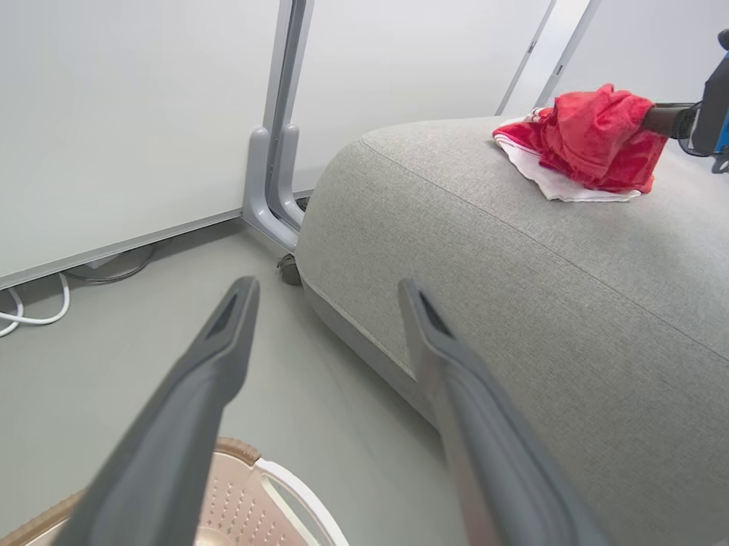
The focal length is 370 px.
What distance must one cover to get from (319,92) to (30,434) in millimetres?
684

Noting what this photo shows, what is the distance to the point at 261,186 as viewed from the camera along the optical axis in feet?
2.34

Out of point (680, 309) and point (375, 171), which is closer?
point (680, 309)

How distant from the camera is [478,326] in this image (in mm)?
386

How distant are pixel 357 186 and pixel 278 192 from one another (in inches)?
14.02

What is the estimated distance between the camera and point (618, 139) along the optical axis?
37.1 centimetres

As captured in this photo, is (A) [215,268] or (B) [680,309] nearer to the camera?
(B) [680,309]

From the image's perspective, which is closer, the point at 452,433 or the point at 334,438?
the point at 452,433

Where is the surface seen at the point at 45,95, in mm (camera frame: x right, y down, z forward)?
(-353, -197, 369)

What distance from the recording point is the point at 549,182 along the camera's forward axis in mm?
408

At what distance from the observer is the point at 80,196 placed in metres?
0.46

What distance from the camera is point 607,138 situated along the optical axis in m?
0.37

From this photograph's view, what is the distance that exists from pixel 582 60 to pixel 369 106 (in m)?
0.88

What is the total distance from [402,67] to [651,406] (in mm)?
802

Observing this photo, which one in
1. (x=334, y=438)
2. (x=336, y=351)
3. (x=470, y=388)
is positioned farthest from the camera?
(x=336, y=351)

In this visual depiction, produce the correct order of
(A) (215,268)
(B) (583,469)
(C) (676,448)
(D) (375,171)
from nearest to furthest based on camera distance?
(C) (676,448) → (B) (583,469) → (D) (375,171) → (A) (215,268)

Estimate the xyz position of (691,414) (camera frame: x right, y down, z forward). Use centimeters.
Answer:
(25.4, 11.0, 29.6)

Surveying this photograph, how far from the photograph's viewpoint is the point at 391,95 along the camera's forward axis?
87.3cm

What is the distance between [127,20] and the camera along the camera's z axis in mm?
390

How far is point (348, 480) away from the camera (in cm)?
47.0

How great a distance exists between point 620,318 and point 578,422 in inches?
4.08

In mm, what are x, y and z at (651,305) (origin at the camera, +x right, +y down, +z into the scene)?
(238, 27, 317)

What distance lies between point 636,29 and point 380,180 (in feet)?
4.03
